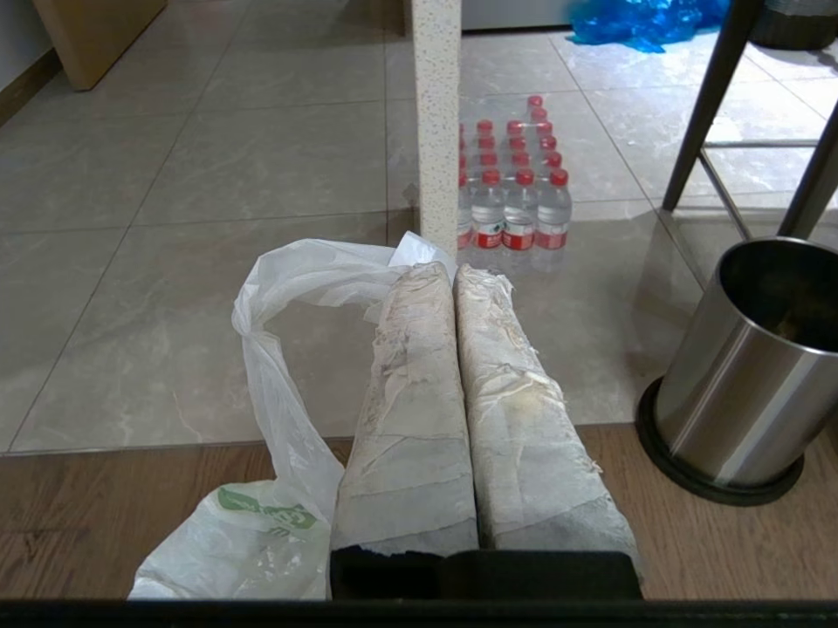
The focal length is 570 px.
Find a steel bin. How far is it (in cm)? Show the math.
Pixel: (766, 367)
Edges: (702, 297), (831, 415)
Apparent size = √((831 - 702)² + (415 - 297)²) = 175 px
Real size ≈ 19.8 cm
Distance from the camera = focal length × real size / apparent size = 570 × 19.8 / 175 = 64.5 cm
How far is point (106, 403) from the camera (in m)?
0.952
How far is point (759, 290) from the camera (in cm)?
74.9
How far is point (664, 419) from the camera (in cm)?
81.2
